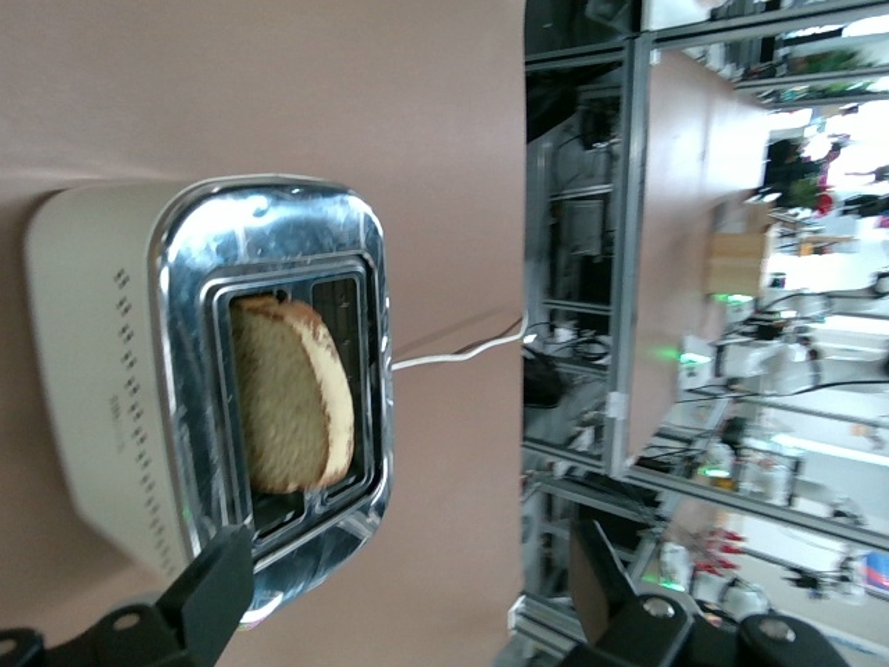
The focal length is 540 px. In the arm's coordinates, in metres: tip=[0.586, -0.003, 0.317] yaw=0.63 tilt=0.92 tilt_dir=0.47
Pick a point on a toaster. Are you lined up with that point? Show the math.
Toaster: at (97, 377)
Where the gripper would land if lowered straight down: (175, 423)
Error right in the image ≈ -0.005 m
Error up in the image ≈ 0.011 m
Image right, in the arm's axes = (cos(yaw), sin(yaw)) = (cos(0.63), sin(0.63)) = (0.808, 0.589)
Image up, in the arm's axes = (-sin(yaw), cos(yaw)) = (-0.589, 0.808)
Move = error right × image right + error up × image up = -0.005 × (0.808, 0.589) + 0.011 × (-0.589, 0.808) = (-0.011, 0.006) m
Target = tip + move = (0.586, -0.003) + (-0.011, 0.006) = (0.575, 0.003) m
Length of the move = √((-0.011)² + 0.006²) = 0.013 m
Lined up (within 0.02 m)? 0.013 < 0.02, so yes
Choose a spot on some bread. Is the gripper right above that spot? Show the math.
Bread: at (285, 396)
Where the gripper would land if lowered straight down: (175, 423)
Error right in the image ≈ 0.049 m
Error up in the image ≈ 0.003 m
Image right, in the arm's axes = (cos(yaw), sin(yaw)) = (cos(0.63), sin(0.63)) = (0.808, 0.589)
Image up, in the arm's axes = (-sin(yaw), cos(yaw)) = (-0.589, 0.808)
Move = error right × image right + error up × image up = 0.049 × (0.808, 0.589) + 0.003 × (-0.589, 0.808) = (0.038, 0.031) m
Target = tip + move = (0.586, -0.003) + (0.038, 0.031) = (0.624, 0.028) m
Length of the move = √(0.038² + 0.031²) = 0.049 m
Lined up (within 0.02 m)? 0.049 ≥ 0.02, so no
